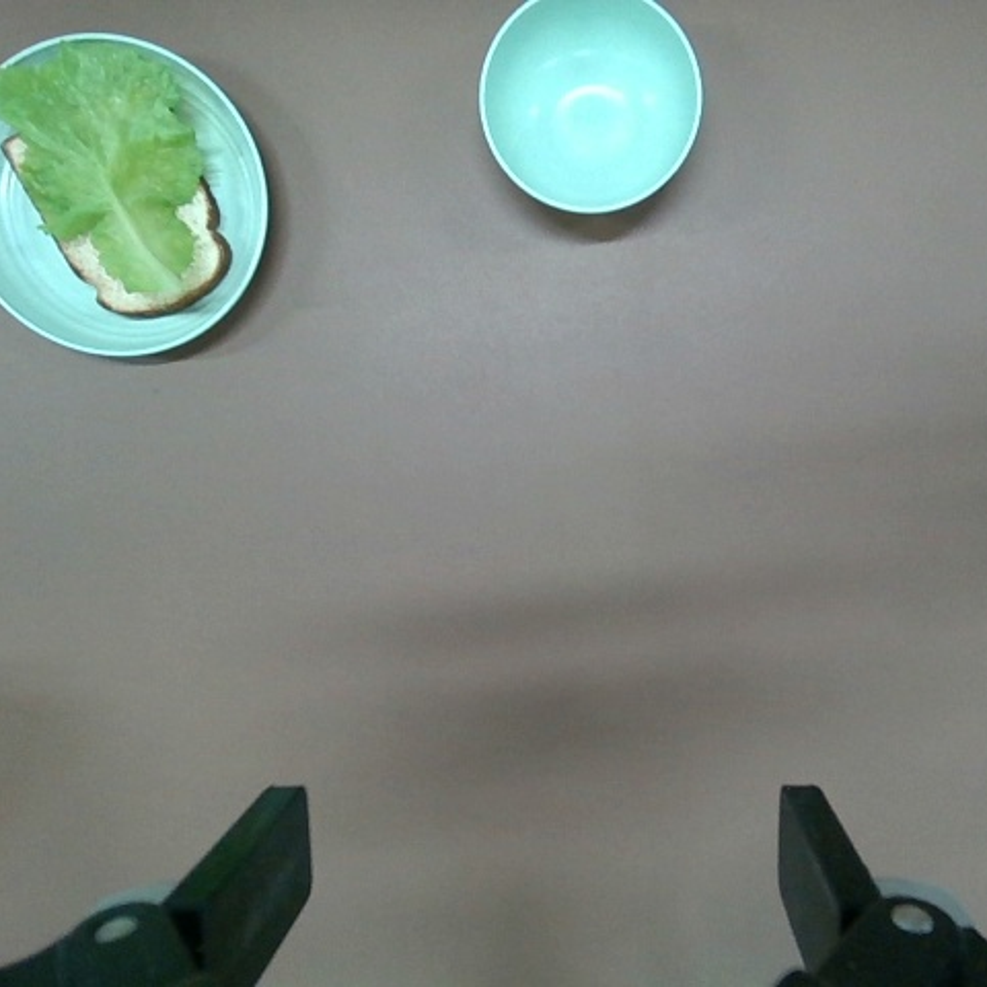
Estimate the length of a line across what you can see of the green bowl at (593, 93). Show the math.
Physical span ≈ 13.7 cm
Opposite edges: (480, 106), (700, 106)
Apparent span = 700 - 480 = 220 px
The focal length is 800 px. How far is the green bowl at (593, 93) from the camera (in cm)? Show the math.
Depth = focal length × physical span / apparent span = 800 × 13.7 / 220 = 49.8 cm
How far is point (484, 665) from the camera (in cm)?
57.5
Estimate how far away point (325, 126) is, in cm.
53.2
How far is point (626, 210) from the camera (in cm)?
54.3
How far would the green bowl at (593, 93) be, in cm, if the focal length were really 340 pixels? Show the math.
Depth = focal length × physical span / apparent span = 340 × 13.7 / 220 = 21.2 cm
